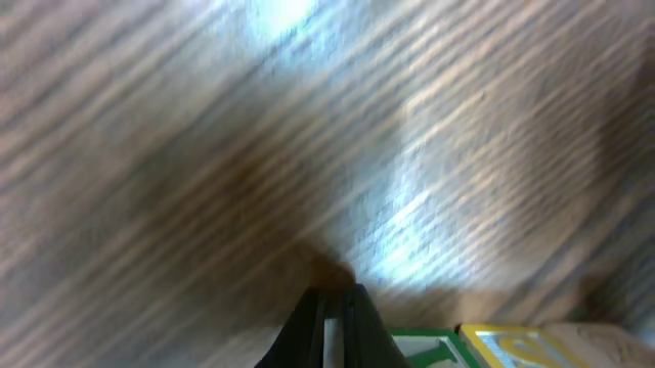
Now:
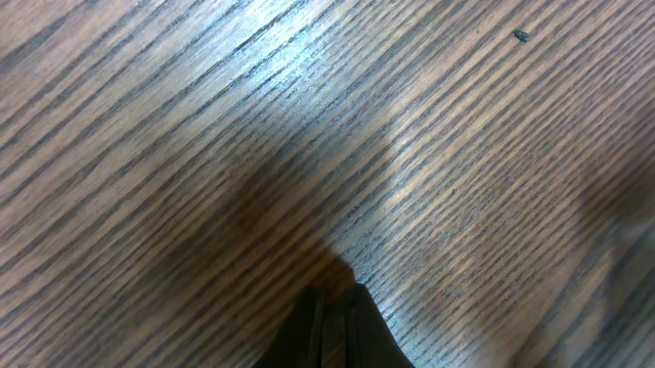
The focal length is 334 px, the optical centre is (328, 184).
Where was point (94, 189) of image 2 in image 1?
[81, 60]
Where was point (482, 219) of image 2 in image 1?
[512, 131]
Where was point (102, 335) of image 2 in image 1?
[93, 228]
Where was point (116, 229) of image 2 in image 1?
[106, 109]
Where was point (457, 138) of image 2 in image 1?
[495, 33]
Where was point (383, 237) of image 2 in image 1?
[402, 142]
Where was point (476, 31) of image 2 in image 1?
out of view
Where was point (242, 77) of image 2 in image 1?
out of view
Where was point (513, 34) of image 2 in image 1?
out of view
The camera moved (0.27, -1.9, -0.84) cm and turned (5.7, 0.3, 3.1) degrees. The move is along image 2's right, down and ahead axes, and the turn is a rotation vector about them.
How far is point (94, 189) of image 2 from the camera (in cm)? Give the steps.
Match in image 1: (81, 60)
Lens distortion: small
Without the rotation = (81, 60) rotated by (-5.7, -0.3, -3.1) degrees = (80, 109)
Shift in y = 109 - 189 = -80 px
Pixels from centre = 109 - 184 = -75 px
Depth = (focal length · move down - pixels from centre · move ahead) / shift = (334 · (-1.9) - (-75) · (-0.84)) / (-80) = (-634.6 - 63) / (-80) = -697.6 / (-80) = 8.7 cm
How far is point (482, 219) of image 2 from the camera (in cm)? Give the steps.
Match in image 1: (512, 131)
Lens distortion: small
Without the rotation = (512, 131) rotated by (-5.7, -0.3, -3.1) degrees = (505, 155)
Shift in y = 155 - 219 = -64 px
Pixels from centre = 155 - 184 = -29 px
Depth = (focal length · move down - pixels from centre · move ahead) / shift = (334 · (-1.9) - (-29) · (-0.84)) / (-64) = (-634.6 - 24.36) / (-64) = -658.96 / (-64) = 10.3 cm
